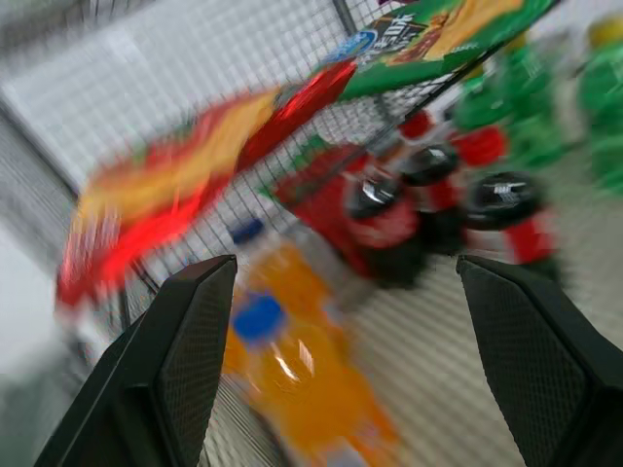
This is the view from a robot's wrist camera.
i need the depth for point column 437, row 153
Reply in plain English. From the viewpoint of this photo, point column 437, row 153 is 33.9 cm away.
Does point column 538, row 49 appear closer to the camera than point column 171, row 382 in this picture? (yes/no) No.
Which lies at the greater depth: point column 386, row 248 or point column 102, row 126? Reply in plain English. Measured from the camera, the farther of point column 386, row 248 and point column 102, row 126 is point column 102, row 126.
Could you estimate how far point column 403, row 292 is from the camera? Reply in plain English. Point column 403, row 292 lies at roughly 39.7 cm from the camera.
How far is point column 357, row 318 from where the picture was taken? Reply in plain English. The depth of point column 357, row 318 is 39.4 cm.
